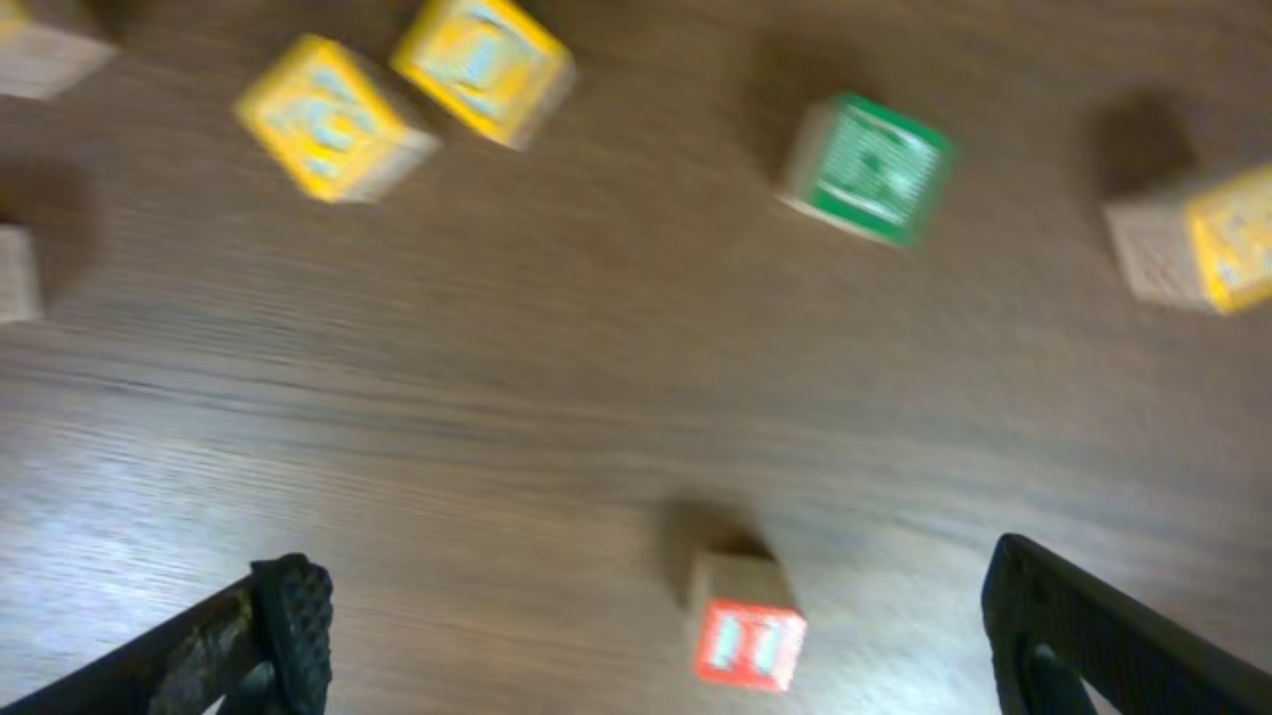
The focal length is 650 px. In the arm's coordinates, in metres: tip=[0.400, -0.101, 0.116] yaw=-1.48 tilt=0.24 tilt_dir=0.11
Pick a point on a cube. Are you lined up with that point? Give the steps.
Cube: pixel (867, 167)
Spot straight below the gripper: (635, 379)
Gap right in the image ≈ 0.062 m
Gap up in the image ≈ 0.067 m
Image right, in the arm's axes = (cos(yaw), sin(yaw)) = (cos(-1.48), sin(-1.48)) = (0.091, -0.996)
Image up, in the arm's axes = (-sin(yaw), cos(yaw)) = (0.996, 0.091)
Move = gap right × image right + gap up × image up = 0.062 × (0.091, -0.996) + 0.067 × (0.996, 0.091) = (0.072, -0.056) m
Goal = tip + move = (0.400, -0.101) + (0.072, -0.056) = (0.472, -0.157) m
Length of the move = √(0.072² + (-0.056)²) = 0.091 m
Lined up (within 0.02 m)? 0.091 ≥ 0.02, so no
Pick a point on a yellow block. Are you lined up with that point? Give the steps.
Yellow block: pixel (1229, 211)
Spot straight below the gripper: (635, 379)
Gap right in the image ≈ 0.162 m
Gap up in the image ≈ 0.057 m
Image right, in the arm's axes = (cos(yaw), sin(yaw)) = (cos(-1.48), sin(-1.48)) = (0.091, -0.996)
Image up, in the arm's axes = (-sin(yaw), cos(yaw)) = (0.996, 0.091)
Move = gap right × image right + gap up × image up = 0.162 × (0.091, -0.996) + 0.057 × (0.996, 0.091) = (0.072, -0.156) m
Goal = tip + move = (0.400, -0.101) + (0.072, -0.156) = (0.472, -0.257) m
Length of the move = √(0.072² + (-0.156)²) = 0.172 m
Lined up (within 0.02 m)? 0.172 ≥ 0.02, so no
